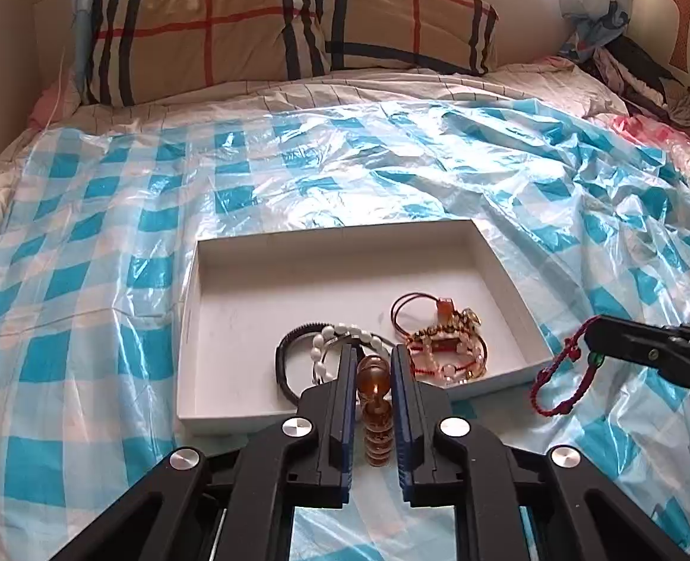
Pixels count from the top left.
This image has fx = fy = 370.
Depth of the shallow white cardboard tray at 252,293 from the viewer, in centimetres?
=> Around 33.8 cm.
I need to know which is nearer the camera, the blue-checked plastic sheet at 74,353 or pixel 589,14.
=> The blue-checked plastic sheet at 74,353, I think.
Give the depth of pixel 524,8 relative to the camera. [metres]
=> Depth: 0.924 m.
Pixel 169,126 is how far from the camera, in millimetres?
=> It's roughly 653 mm from the lens.
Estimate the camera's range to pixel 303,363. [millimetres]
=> The depth is 291 mm.
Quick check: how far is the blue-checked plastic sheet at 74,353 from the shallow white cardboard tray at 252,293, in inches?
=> 7.2 in or so.
